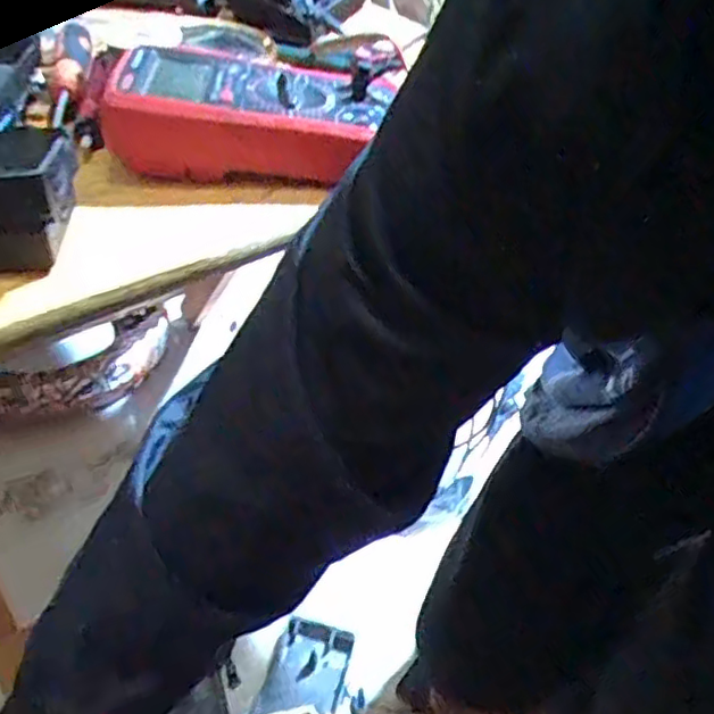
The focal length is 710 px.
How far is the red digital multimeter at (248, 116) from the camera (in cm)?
44.7
